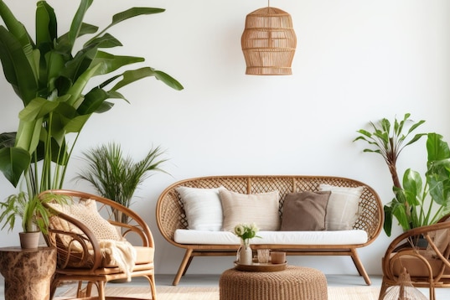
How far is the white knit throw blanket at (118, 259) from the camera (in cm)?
516.0
